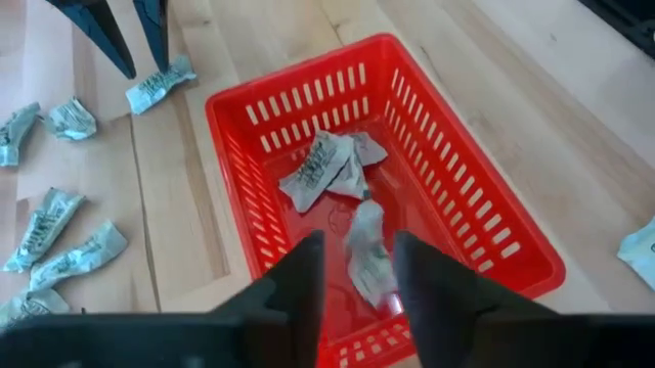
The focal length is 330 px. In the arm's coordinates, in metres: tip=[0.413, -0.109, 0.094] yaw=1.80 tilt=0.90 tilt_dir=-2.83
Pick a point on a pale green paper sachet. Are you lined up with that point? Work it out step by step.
Pale green paper sachet: pixel (366, 248)
Going straight down, the gripper lands at: (365, 298)
Gap right in the picture ~ 0.002 m
Gap up in the picture ~ 0.026 m
Picture right, in the arm's axes = (cos(yaw), sin(yaw)) = (cos(1.80), sin(1.80)) = (-0.227, 0.974)
Picture up, in the arm's axes = (-sin(yaw), cos(yaw)) = (-0.974, -0.227)
Move = gap right * picture right + gap up * picture up = 0.002 * (-0.227, 0.974) + 0.026 * (-0.974, -0.227) = (-0.026, -0.004) m
Target = tip + move = (0.413, -0.109) + (-0.026, -0.004) = (0.387, -0.113) m
Distance to move = sqrt((-0.026)**2 + (-0.004)**2) = 0.026 m
Lined up (within 0.02 m)? 0.026 >= 0.02, so no
